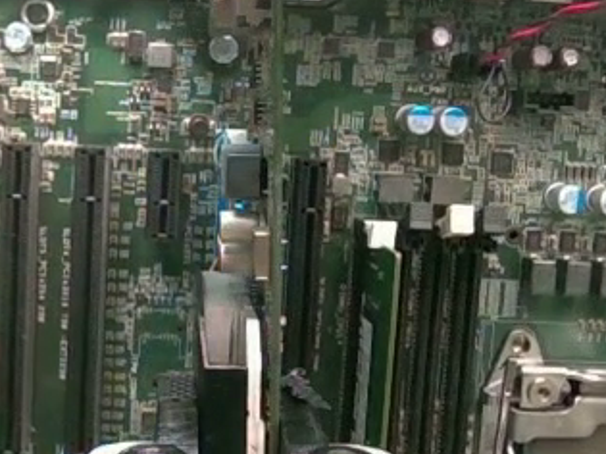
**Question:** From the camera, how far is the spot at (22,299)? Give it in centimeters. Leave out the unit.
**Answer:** 21

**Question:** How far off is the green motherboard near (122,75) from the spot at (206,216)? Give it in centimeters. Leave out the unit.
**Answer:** 5

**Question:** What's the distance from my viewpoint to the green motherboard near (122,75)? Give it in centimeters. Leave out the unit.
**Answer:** 21

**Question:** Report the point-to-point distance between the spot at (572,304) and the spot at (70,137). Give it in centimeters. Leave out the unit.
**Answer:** 16

